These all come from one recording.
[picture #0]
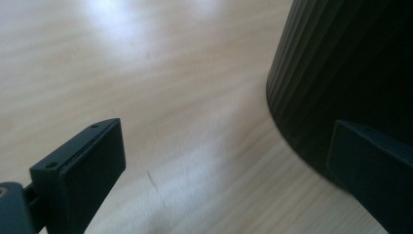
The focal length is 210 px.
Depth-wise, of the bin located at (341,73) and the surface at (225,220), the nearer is the bin located at (341,73).
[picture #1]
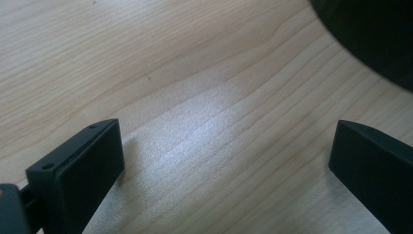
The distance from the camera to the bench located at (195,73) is 4.7 in.
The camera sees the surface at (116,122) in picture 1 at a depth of 3.2 in.
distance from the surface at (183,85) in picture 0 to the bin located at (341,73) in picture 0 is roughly 5.4 in
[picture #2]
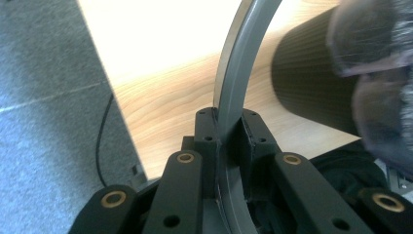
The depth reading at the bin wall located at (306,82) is 12.4 in.
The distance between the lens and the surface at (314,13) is 16.6 in.
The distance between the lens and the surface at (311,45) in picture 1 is 5.1 in.
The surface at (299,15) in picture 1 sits 5.4 in from the camera.
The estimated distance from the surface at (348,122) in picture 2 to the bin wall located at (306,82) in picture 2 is 3.2 in.
